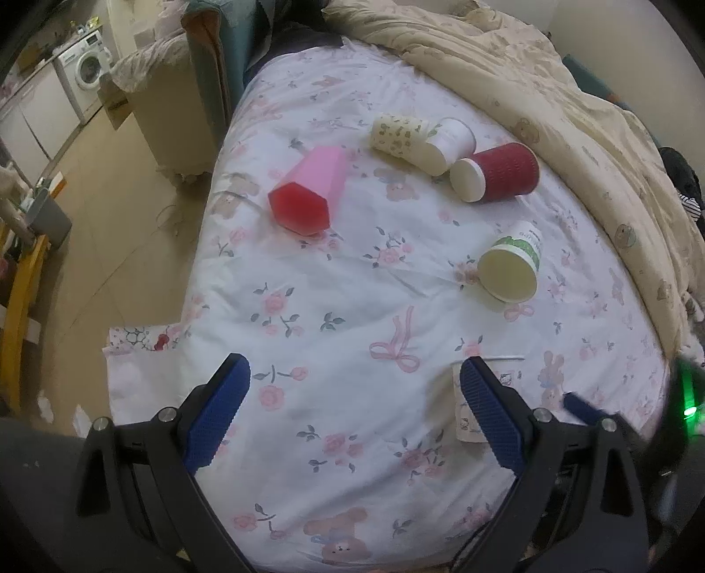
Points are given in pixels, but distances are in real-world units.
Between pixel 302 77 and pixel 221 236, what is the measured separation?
1.197 feet

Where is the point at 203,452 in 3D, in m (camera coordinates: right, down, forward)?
(-0.049, 0.055, 0.066)

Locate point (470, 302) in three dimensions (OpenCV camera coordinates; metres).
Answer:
(0.124, 0.021, 0.273)

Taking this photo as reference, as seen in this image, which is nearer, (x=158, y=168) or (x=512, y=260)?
(x=512, y=260)

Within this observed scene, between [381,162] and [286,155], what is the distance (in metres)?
0.124

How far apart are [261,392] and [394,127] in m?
0.326

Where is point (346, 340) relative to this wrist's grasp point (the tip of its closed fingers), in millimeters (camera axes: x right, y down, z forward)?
(-7, 15, 103)

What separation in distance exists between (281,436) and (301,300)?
4.70 inches

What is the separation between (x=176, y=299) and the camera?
683 millimetres

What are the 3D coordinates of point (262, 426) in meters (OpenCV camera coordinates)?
(-0.071, 0.111, 0.181)

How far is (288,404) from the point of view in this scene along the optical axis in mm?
196

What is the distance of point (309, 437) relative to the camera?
187 millimetres

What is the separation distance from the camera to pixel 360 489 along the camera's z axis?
0.173 m

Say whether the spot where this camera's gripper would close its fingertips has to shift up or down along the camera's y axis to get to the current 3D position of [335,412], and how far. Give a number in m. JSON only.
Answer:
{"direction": "down", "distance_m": 0.070}

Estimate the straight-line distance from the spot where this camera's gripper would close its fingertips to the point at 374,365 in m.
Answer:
0.104

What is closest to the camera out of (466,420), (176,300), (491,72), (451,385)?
(466,420)

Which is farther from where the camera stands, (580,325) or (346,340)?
(580,325)

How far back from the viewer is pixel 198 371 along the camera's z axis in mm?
189

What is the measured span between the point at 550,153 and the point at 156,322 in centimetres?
107.3

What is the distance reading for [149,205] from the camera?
0.790 m

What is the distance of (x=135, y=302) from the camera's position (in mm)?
660

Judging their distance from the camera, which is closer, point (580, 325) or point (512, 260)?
point (512, 260)

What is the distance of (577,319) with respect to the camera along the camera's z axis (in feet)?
0.924

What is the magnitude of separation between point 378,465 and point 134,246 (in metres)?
1.008

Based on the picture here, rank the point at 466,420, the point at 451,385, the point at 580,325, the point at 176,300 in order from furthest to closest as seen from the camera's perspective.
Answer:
1. the point at 176,300
2. the point at 580,325
3. the point at 451,385
4. the point at 466,420

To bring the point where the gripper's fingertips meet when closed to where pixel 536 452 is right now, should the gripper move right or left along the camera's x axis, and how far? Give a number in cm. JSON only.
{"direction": "right", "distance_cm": 5.1}

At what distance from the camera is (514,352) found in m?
0.253
